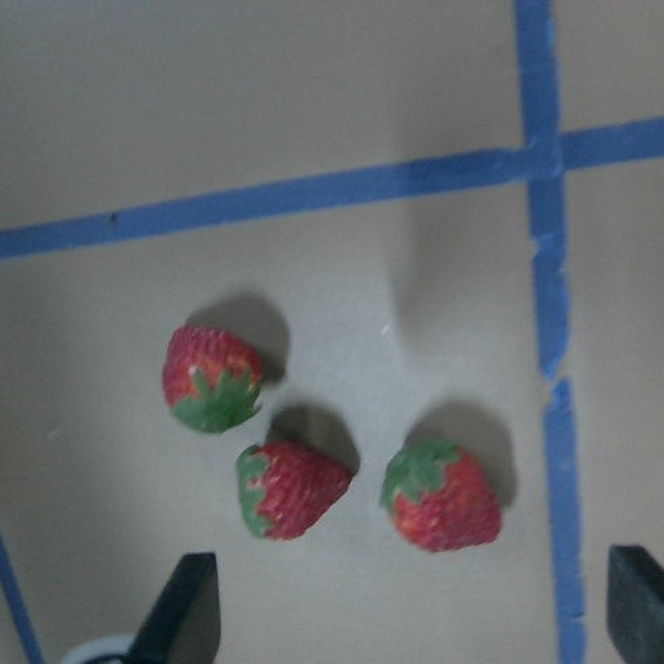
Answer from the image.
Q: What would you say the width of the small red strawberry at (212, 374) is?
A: 3.0 centimeters.
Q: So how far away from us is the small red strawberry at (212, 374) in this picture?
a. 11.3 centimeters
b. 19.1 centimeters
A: b
